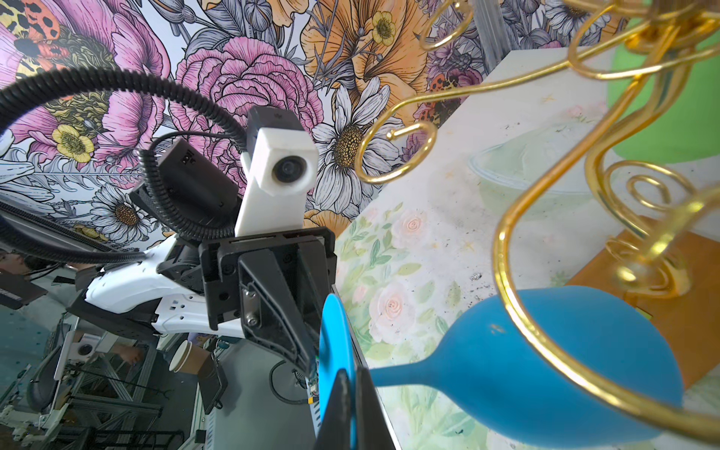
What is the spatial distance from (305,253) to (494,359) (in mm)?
125

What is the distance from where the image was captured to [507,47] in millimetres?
659

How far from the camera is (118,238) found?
0.596 metres

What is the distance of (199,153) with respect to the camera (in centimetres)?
20.9

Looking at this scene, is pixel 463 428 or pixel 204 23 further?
pixel 204 23

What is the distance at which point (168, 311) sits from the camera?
358mm

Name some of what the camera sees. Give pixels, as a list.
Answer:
- gold curl (499, 249)

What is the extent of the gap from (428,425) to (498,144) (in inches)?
19.43

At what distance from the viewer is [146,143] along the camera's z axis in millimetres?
529

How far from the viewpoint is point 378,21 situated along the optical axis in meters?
0.563

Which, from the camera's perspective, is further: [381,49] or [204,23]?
[381,49]

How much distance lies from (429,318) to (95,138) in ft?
2.348

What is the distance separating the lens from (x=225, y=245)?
0.174 metres

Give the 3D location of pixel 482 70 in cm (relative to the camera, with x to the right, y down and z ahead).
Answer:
(36.2, -43.8, 70.3)

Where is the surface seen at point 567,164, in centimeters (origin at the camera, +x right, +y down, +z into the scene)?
(6.6, -2.1, 7.7)

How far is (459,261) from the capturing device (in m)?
0.446

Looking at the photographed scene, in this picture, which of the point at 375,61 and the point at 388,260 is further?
the point at 375,61

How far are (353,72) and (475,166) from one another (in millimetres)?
347
